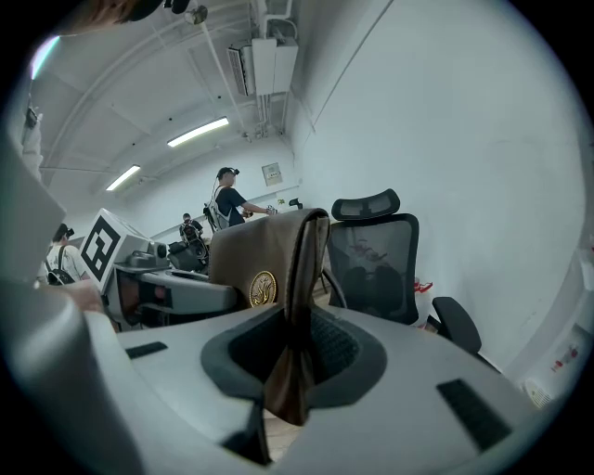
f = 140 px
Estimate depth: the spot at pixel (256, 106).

Depth: 6.8ft.

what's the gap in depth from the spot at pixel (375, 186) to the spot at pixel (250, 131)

Around 5.4ft deeper.

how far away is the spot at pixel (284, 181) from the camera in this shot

The spot at pixel (284, 181) sits about 11.1ft away.

